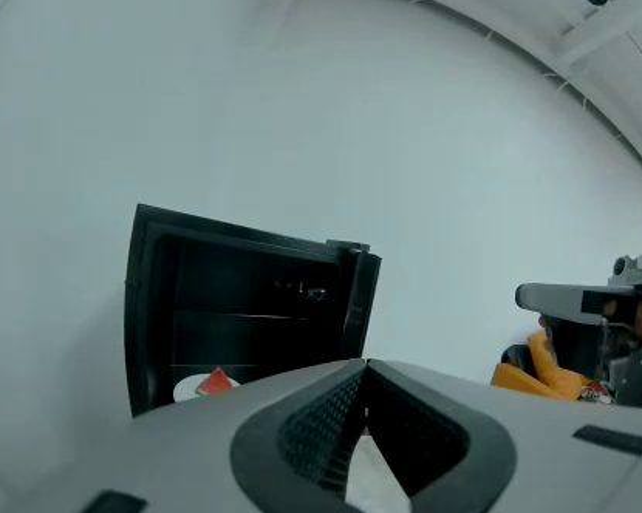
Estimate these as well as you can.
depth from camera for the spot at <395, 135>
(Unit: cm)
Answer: about 104.8 cm
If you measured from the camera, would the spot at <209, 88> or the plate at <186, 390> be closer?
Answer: the plate at <186, 390>
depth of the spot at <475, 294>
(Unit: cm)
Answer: about 109.5 cm
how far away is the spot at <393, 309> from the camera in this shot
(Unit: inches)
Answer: about 44.0 in
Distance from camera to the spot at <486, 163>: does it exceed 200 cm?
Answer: no
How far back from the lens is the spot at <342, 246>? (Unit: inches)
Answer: about 17.4 in
